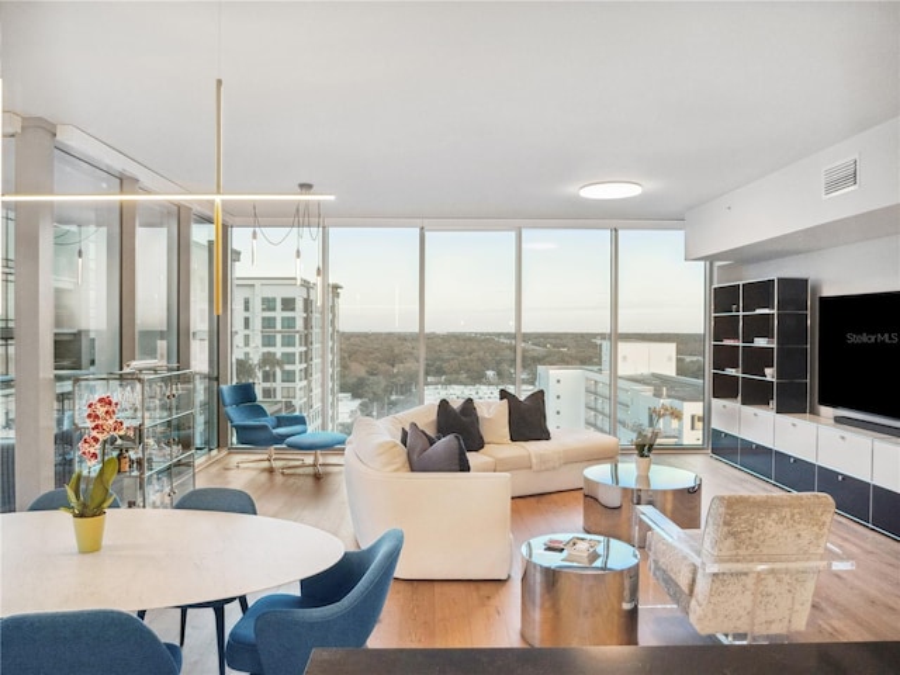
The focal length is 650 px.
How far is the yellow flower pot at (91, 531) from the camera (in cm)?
225.4
